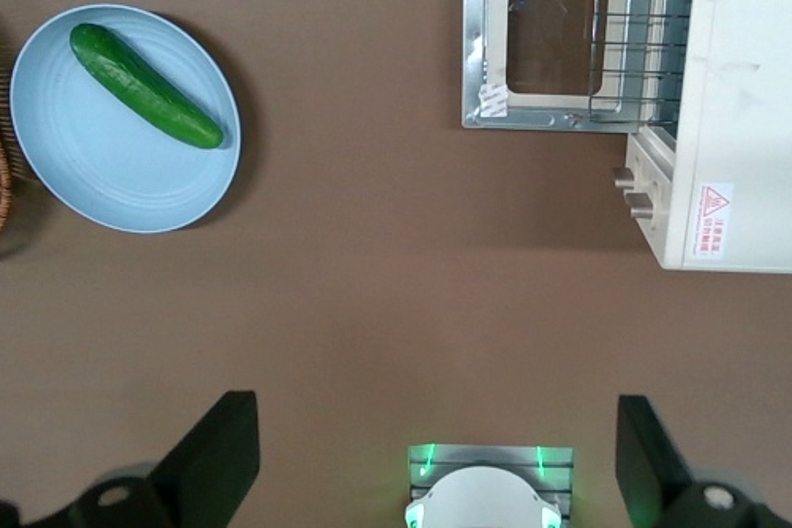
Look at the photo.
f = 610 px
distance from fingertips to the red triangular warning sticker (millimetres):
302
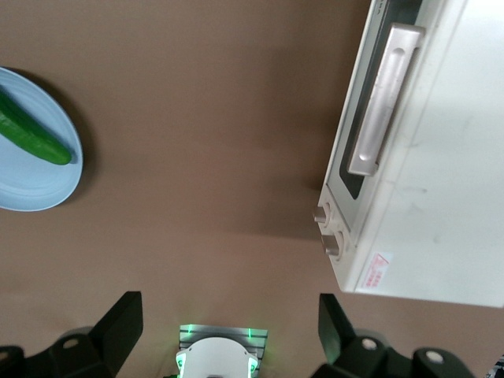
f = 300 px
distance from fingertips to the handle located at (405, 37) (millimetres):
237
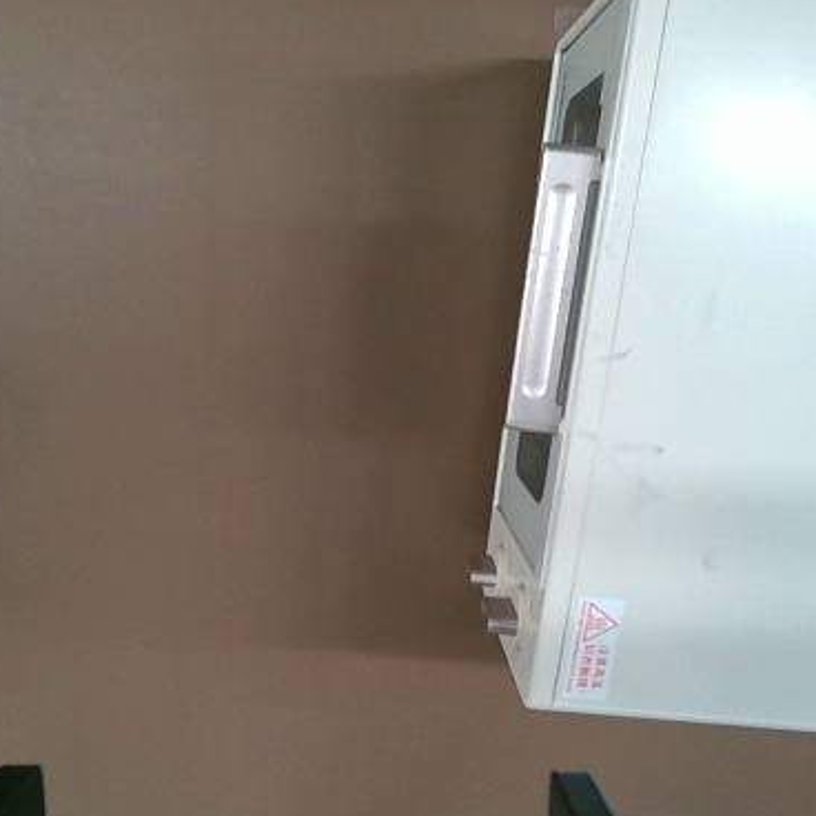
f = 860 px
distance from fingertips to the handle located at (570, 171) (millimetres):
320
